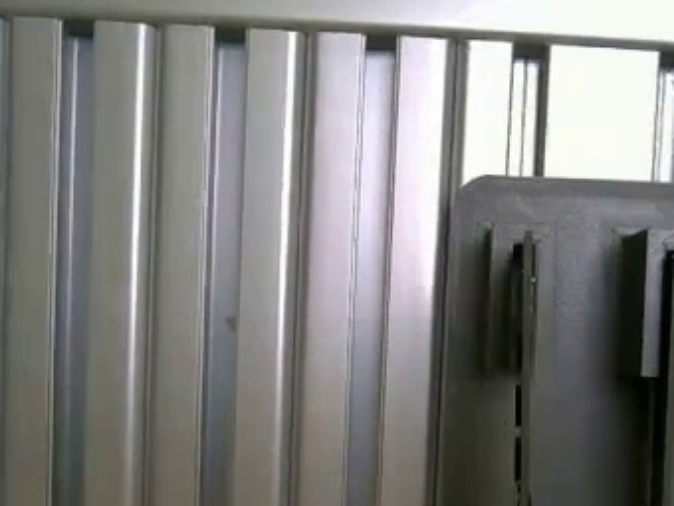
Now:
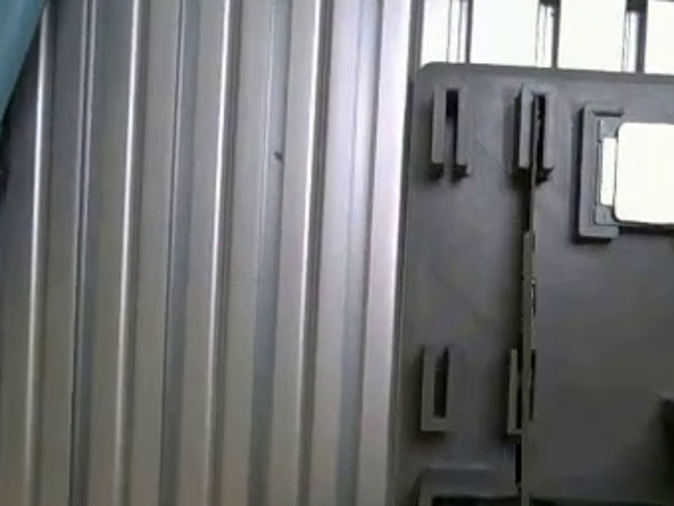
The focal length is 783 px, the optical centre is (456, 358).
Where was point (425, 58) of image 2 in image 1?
[470, 164]
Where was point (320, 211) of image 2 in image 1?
[298, 421]
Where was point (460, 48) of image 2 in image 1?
[527, 143]
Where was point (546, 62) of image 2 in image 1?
[666, 165]
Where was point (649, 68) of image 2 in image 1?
out of view
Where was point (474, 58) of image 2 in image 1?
[552, 164]
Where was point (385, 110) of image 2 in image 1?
[404, 253]
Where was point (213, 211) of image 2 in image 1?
[122, 424]
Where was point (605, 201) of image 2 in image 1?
out of view
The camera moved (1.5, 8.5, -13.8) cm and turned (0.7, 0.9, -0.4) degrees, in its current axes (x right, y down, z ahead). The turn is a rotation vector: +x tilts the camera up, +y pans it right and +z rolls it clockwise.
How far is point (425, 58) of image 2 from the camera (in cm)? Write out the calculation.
In image 1: (470, 164)
Lens distortion: small
Corrected for the turn = (470, 164) rotated by (-0.7, -0.9, 0.4) degrees = (459, 174)
Parallax in y = 174 - 58 = 116 px
Pixels from centre = 174 - 358 = -184 px
Depth = (focal length × move down - pixels from centre × move ahead) / parallax = (783 × 8.5 - (-184) × (-13.8)) / 116 = (6655.5 - 2539.2) / 116 = 4116.3 / 116 = 35.5 cm
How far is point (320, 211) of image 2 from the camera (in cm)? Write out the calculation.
In image 1: (298, 421)
Lens distortion: small
Corrected for the turn = (298, 421) rotated by (-0.7, -0.9, 0.4) degrees = (285, 430)
Parallax in y = 430 - 211 = 219 px
Pixels from centre = 430 - 358 = 72 px
Depth = (focal length × move down - pixels from centre × move ahead) / parallax = (783 × 8.5 - 72 × (-13.8)) / 219 = (6655.5 - (-993.6)) / 219 = 7649.1 / 219 = 34.9 cm
